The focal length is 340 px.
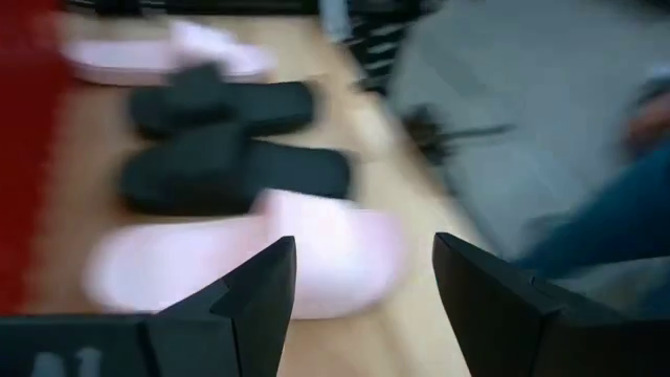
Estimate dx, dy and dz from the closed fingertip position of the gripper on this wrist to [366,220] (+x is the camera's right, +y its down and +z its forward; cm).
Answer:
(2.0, 1.0, 23.4)

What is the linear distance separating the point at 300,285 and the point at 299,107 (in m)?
0.259

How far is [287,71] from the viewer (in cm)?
54.3

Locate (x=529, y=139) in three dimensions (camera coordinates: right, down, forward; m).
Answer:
(1.131, -0.306, 1.982)

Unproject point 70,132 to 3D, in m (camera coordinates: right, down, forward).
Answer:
(-0.304, -0.068, 0.382)

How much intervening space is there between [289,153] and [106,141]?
21.1 cm

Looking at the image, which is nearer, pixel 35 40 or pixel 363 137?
pixel 35 40

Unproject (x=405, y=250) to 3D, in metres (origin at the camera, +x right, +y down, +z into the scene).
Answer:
(0.070, 0.060, 0.347)

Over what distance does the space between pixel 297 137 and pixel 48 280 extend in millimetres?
286

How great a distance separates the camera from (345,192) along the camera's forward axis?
35.1 cm

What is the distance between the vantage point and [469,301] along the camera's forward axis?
83 millimetres

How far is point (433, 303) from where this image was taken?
1.029 feet

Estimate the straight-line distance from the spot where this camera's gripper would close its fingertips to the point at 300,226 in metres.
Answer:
0.164

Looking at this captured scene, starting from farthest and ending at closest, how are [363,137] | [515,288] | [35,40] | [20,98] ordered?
[363,137], [35,40], [20,98], [515,288]

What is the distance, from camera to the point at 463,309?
0.284 ft

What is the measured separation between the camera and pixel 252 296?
66 mm

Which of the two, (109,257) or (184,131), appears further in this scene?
(184,131)

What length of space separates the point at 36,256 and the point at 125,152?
0.150 m

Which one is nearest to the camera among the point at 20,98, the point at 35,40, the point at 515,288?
the point at 515,288

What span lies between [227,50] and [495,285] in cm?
49.1

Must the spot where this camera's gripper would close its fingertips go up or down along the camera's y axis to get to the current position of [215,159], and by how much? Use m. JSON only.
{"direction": "up", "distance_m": 0.049}

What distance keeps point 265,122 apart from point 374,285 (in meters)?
0.237

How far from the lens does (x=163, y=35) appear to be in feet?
1.873

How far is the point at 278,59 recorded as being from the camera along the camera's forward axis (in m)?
0.567

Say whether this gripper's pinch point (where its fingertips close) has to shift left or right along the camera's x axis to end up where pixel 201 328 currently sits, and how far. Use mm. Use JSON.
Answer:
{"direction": "left", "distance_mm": 29}

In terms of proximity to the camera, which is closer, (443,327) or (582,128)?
(443,327)

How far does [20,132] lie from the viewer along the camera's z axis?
250 mm
